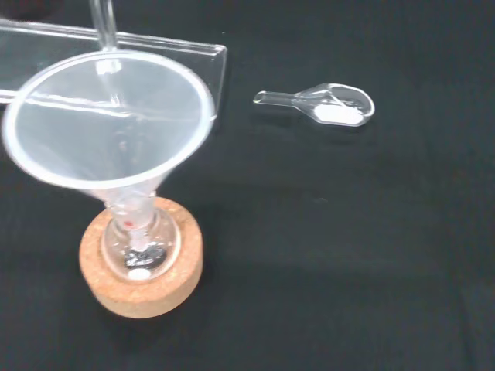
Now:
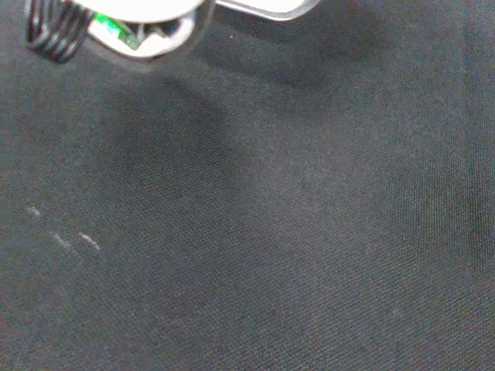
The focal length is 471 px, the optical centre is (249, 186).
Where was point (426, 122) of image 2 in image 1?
[418, 146]
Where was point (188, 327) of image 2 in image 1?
[361, 214]
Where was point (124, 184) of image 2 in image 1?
[329, 180]
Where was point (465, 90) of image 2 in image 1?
[429, 133]
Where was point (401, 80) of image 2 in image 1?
[406, 133]
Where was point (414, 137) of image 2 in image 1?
[415, 152]
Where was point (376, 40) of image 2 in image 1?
[394, 121]
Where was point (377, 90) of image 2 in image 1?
[398, 138]
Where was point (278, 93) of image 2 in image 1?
[365, 145]
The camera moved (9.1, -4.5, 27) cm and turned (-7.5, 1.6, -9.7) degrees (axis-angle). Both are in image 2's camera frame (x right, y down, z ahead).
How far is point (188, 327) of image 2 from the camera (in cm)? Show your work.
In image 1: (361, 214)
Lens distortion: small
Without the rotation = (361, 214) rotated by (7.5, -1.6, 9.7) degrees = (346, 170)
Disparity in x = 346 − 188 = 158 px
Pixels from centre = 346 − 249 = 97 px
Depth = (focal length × move right − pixels from centre × move ahead) / disparity = (471 × 9.1 − 97 × 27) / 158 = (4286.1 − 2619) / 158 = 1667.1 / 158 = 10.6 cm
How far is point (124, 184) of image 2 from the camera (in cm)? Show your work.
In image 1: (329, 180)
Lens distortion: small
Without the rotation = (329, 180) rotated by (7.5, -1.6, 9.7) degrees = (321, 131)
Disparity in x = 321 − 124 = 197 px
Pixels from centre = 321 − 249 = 72 px
Depth = (focal length × move right − pixels from centre × move ahead) / disparity = (471 × 9.1 − 72 × 27) / 197 = (4286.1 − 1944) / 197 = 2342.1 / 197 = 11.9 cm
